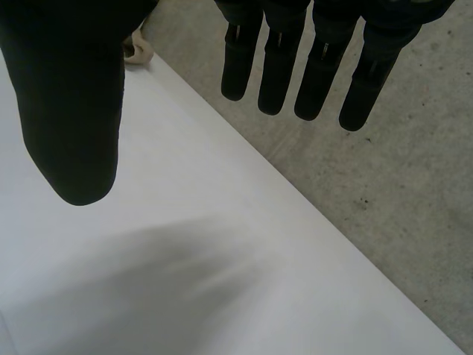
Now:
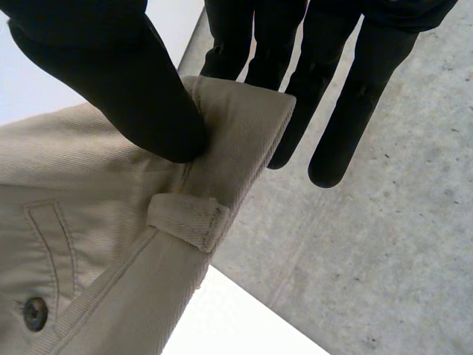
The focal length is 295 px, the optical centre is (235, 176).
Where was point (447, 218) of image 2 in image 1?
out of view
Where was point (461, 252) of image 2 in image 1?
out of view
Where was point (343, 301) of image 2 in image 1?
[346, 160]
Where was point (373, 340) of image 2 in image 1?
[366, 201]
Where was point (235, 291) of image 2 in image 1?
[236, 135]
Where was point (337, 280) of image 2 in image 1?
[346, 138]
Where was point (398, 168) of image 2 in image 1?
[461, 13]
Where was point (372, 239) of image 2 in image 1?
[399, 97]
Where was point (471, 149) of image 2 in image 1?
out of view
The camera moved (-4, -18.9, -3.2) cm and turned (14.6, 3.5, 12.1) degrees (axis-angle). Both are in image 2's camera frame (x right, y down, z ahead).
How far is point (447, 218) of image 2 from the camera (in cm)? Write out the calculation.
In image 1: out of view, so can't triangulate
Estimated depth ~ 54.7 cm
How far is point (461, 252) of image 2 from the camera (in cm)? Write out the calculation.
In image 1: out of view, so can't triangulate
Estimated depth ~ 53.2 cm
